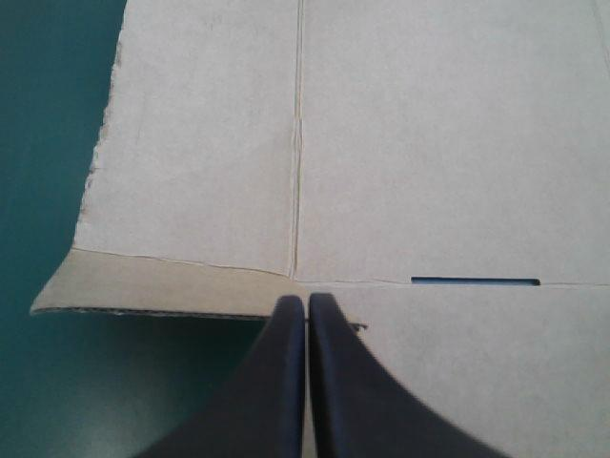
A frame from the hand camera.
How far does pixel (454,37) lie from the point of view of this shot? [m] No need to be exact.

0.29

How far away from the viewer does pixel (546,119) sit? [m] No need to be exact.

0.27

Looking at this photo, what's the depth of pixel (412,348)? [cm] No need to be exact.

23

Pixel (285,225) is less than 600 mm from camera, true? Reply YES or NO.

YES

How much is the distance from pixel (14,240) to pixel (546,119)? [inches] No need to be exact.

12

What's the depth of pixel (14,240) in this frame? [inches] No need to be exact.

10

